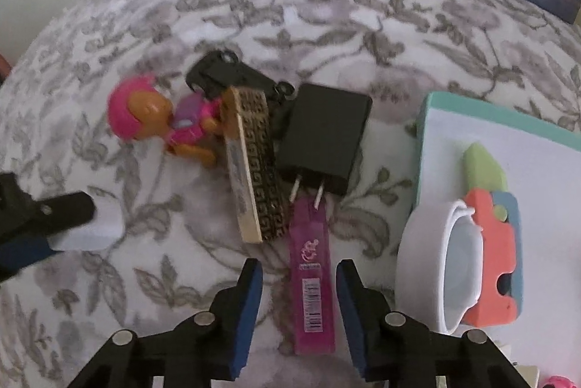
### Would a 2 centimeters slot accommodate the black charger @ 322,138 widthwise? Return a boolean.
false

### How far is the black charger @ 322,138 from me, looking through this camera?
Depth: 13.3 centimeters.

